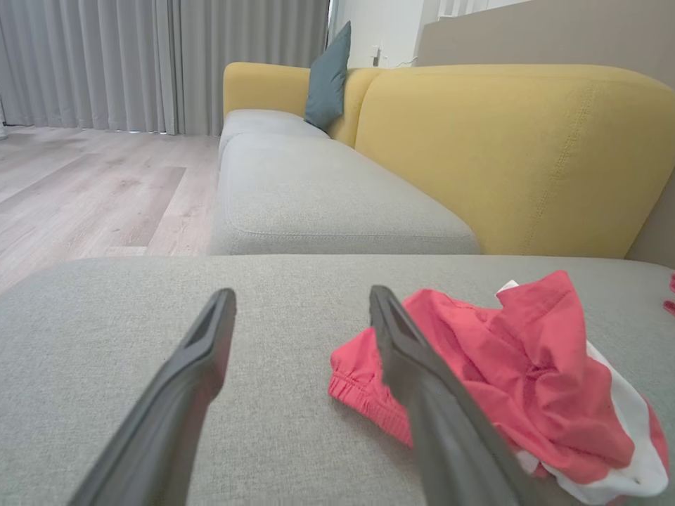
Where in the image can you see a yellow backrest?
(518, 147)

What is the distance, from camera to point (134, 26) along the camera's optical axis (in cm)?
290.7

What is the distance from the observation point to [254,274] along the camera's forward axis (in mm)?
408

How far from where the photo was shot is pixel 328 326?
1.074 feet

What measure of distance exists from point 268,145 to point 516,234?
2.841ft

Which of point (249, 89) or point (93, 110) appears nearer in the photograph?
point (249, 89)

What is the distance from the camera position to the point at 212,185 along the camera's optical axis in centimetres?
195.4

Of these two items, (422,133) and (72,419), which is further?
(422,133)

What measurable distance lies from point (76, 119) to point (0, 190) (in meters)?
2.04

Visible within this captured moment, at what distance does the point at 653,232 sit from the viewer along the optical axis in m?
0.79

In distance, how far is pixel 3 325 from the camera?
11.03 inches

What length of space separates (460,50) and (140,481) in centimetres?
173.7

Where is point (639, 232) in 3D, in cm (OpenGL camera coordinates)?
(66.6, 4.4, -80.8)

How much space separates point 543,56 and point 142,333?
1.29 metres

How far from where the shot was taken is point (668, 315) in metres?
0.45

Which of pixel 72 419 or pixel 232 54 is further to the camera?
pixel 232 54

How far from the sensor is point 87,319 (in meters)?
0.30

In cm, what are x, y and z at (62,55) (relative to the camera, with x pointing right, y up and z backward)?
(-247.3, 179.6, -283.6)
